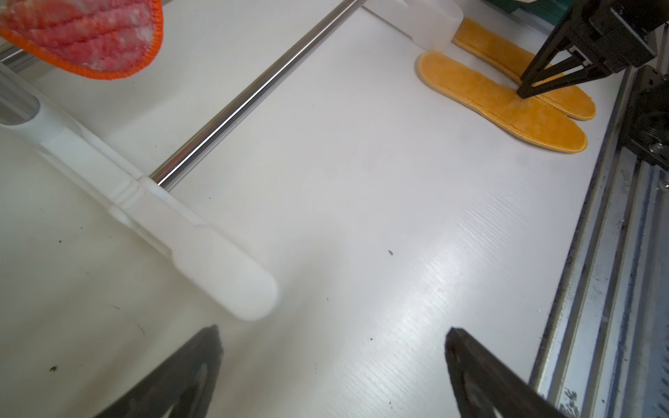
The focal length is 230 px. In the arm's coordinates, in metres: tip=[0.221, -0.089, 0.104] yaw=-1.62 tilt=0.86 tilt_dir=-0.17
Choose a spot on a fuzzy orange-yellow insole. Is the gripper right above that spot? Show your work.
Fuzzy orange-yellow insole: pixel (528, 118)
Spot straight below the gripper: (316, 323)
Error right in the picture ≈ 0.265 m
Error up in the picture ≈ 0.222 m
Picture right, in the arm's axes = (cos(yaw), sin(yaw)) = (cos(-1.62), sin(-1.62)) = (-0.049, -0.999)
Picture up, in the arm's axes = (-sin(yaw), cos(yaw)) = (0.999, -0.049)
Move = error right × picture right + error up × picture up = 0.265 × (-0.049, -0.999) + 0.222 × (0.999, -0.049) = (0.209, -0.276) m
New position = tip + move = (0.221, -0.089) + (0.209, -0.276) = (0.430, -0.365) m
Distance to move = √(0.209² + (-0.276)²) = 0.346 m
Lined up (within 0.02 m)? 0.346 ≥ 0.02, so no
